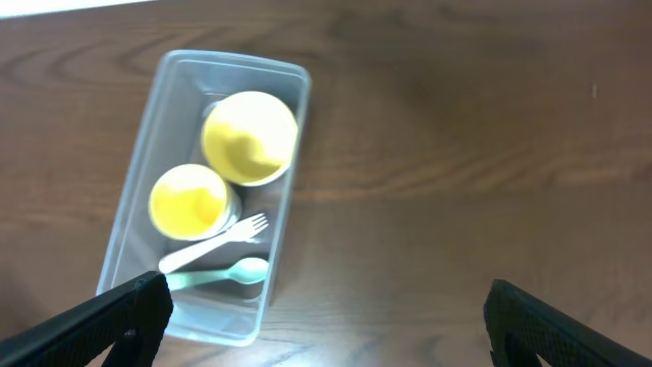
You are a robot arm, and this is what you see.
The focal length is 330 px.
Input: L/R offset to the container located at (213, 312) from the tips?
Output: 14.8 centimetres to the left
Input: Robot, how far forward along the tool axis is the container from your fingertips?
Output: approximately 25.5 centimetres
Input: From the hand camera, give the container's vertical offset from the gripper centerline.
Output: 27.0 centimetres down
Input: Estimate how far the bowl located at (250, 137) sits to the left or right of the gripper tips.
Output: 10.3 centimetres to the left
